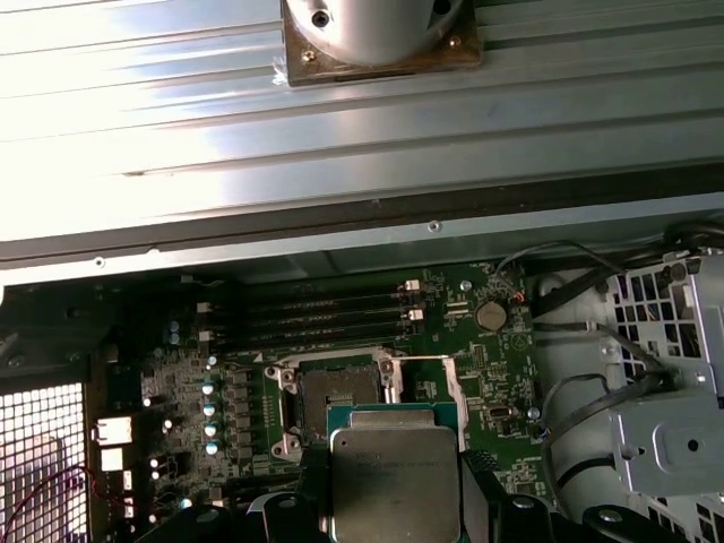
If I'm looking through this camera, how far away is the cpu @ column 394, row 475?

~5.8 inches

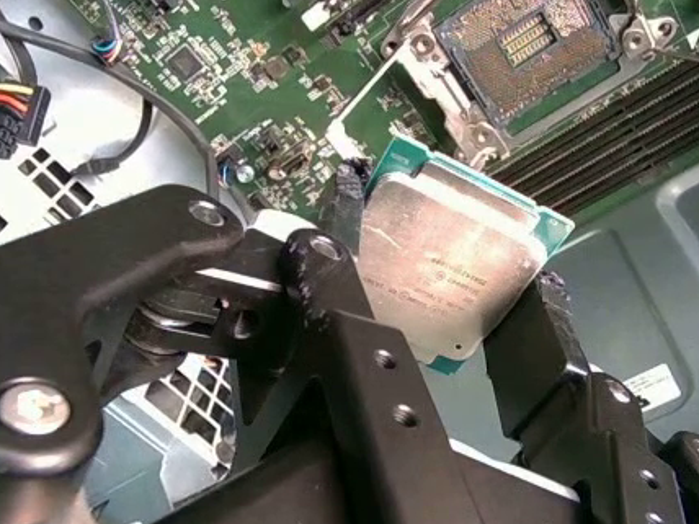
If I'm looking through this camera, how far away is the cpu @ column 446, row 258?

~5.6 inches

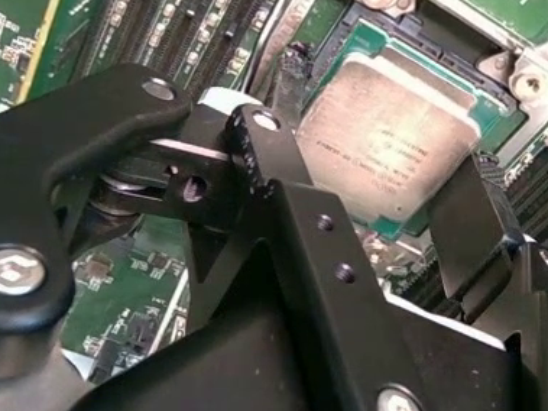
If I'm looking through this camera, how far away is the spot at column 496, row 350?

~3.5 inches

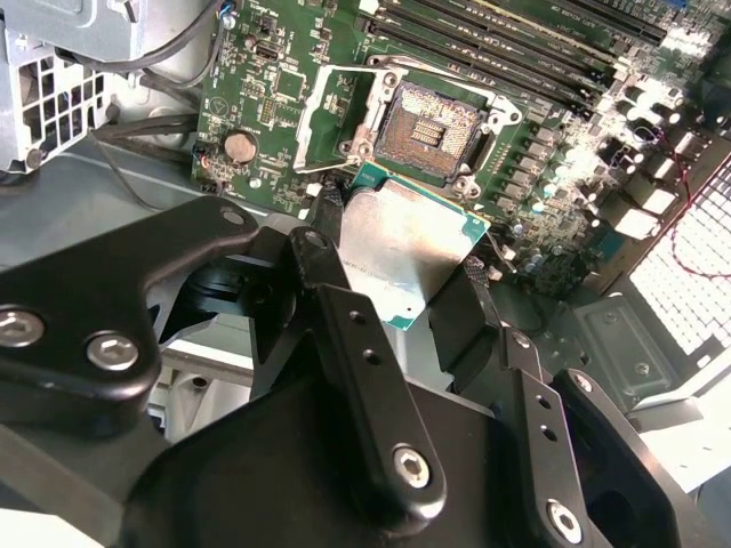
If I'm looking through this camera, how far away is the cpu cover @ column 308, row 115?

~11.4 inches

